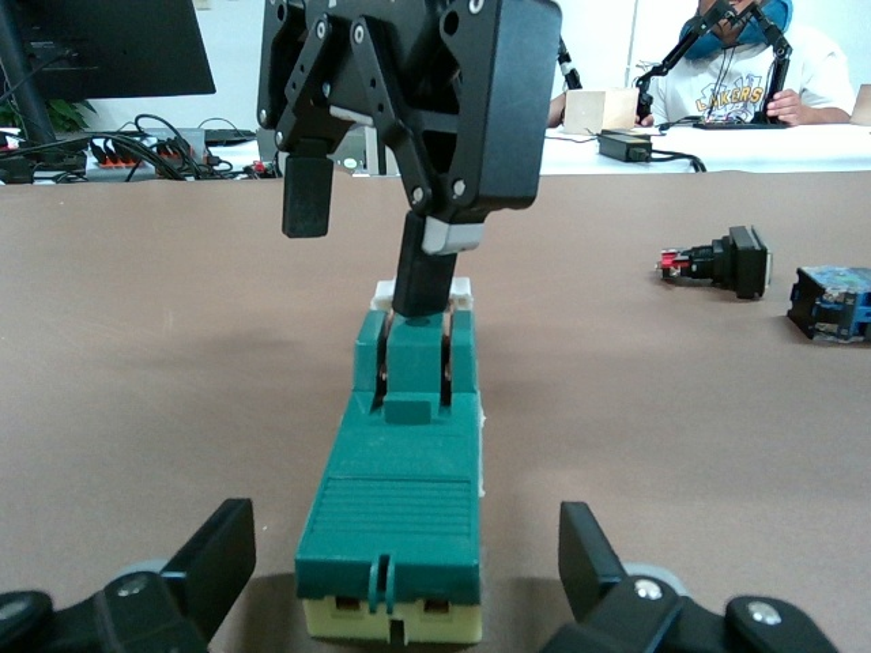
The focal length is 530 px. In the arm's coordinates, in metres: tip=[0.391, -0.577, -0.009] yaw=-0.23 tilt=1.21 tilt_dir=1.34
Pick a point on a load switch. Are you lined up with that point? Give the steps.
Load switch: pixel (393, 505)
Going straight down, the gripper lands at: (406, 531)
Offset right in the picture ≈ 0.000 m
Offset up in the picture ≈ -0.021 m (measured parallel to the ground, though from here the point appears above the landing spot)
Picture right, in the arm's axes = (cos(yaw), sin(yaw)) = (cos(-0.23), sin(-0.23)) = (0.974, -0.228)
Picture up, in the arm's axes = (-sin(yaw), cos(yaw)) = (0.228, 0.974)
Move = offset right × picture right + offset up × picture up = 0.000 × (0.974, -0.228) + (-0.021) × (0.228, 0.974) = (-0.005, -0.020) m
New position = tip + move = (0.391, -0.577) + (-0.005, -0.020) = (0.386, -0.597) m
Length of the move = √((-0.005)² + (-0.020)²) = 0.021 m
Lined up (within 0.02 m)? 0.021 ≥ 0.02, so no
